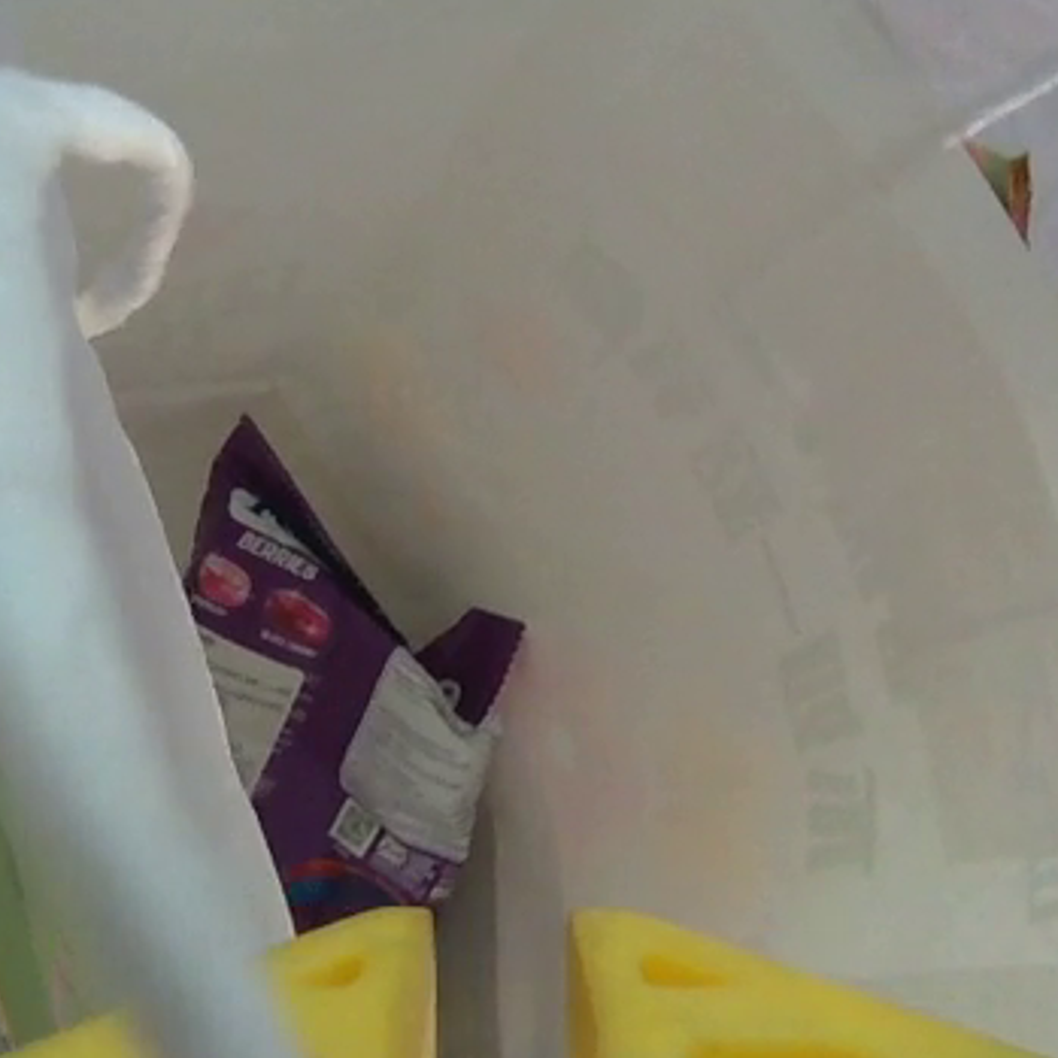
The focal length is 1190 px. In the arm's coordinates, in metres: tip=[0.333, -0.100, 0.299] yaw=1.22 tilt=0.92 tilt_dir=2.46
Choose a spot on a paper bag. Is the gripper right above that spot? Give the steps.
Paper bag: at (592, 262)
Where the gripper would land: (102, 1011)
Gap right in the picture: about 0.056 m
Gap up in the picture: about 0.135 m
Picture right, in the arm's axes = (cos(yaw), sin(yaw)) = (cos(1.22), sin(1.22)) = (0.344, 0.939)
Picture up, in the arm's axes = (-sin(yaw), cos(yaw)) = (-0.939, 0.344)
Move = gap right * picture right + gap up * picture up = 0.056 * (0.344, 0.939) + 0.135 * (-0.939, 0.344) = (-0.108, 0.099) m
Target = tip + move = (0.333, -0.100) + (-0.108, 0.099) = (0.225, -0.001) m
Distance to move = sqrt((-0.108)^2 + 0.099^2) = 0.147 m
Lined up (within 0.02 m)? 0.147 >= 0.02, so no
